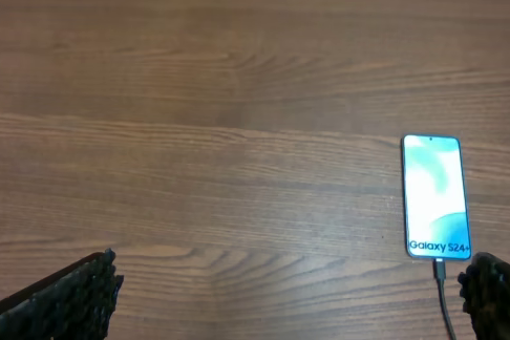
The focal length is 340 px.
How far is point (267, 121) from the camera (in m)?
0.473
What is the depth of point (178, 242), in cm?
41.8
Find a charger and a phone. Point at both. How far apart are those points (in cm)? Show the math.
Charger: at (440, 270), depth ≈ 40.2 cm
Phone: at (433, 195), depth ≈ 43.1 cm
Difference across the image ≈ 8.5 cm
Depth difference = 43.1 - 40.2 = 2.9 cm
Straight-line distance = √(difference across the image² + depth difference²) = √(8.5² + 2.9²) = 9.0 cm
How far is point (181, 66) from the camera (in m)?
0.504
